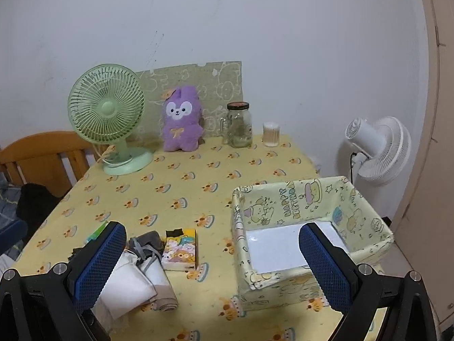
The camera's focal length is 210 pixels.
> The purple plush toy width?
Around 4.8 in across.
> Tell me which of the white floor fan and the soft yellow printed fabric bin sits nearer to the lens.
It's the soft yellow printed fabric bin.
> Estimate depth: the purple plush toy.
Around 26.1 in.
